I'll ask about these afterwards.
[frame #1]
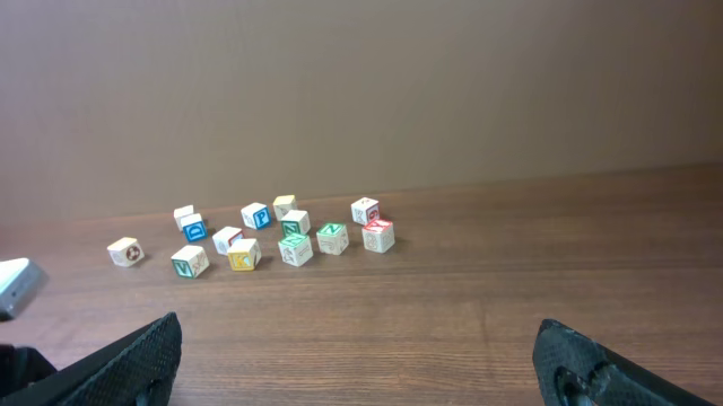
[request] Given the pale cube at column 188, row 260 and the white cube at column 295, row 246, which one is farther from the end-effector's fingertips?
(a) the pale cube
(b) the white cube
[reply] (a)
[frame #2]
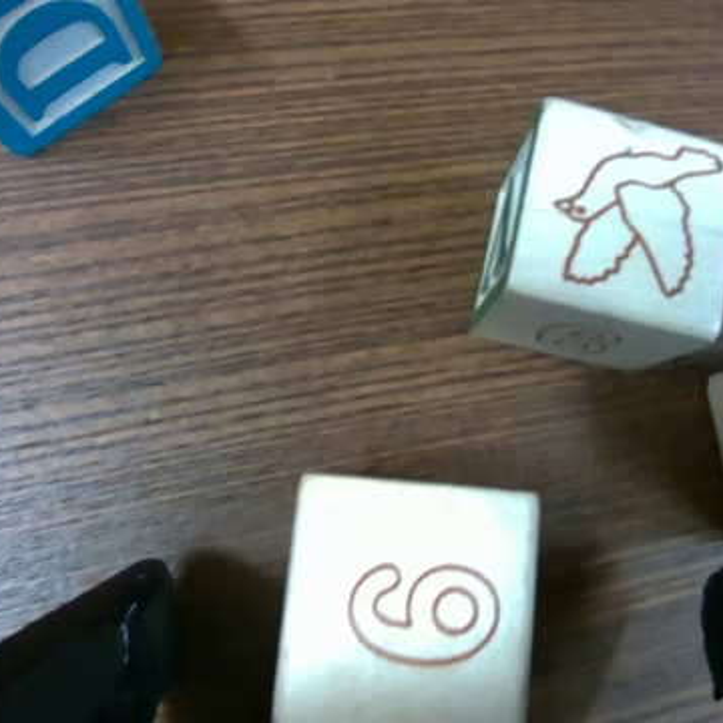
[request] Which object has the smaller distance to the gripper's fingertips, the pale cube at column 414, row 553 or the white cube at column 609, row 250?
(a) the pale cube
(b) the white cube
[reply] (a)
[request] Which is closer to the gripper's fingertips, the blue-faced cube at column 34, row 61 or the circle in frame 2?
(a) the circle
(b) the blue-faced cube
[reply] (a)
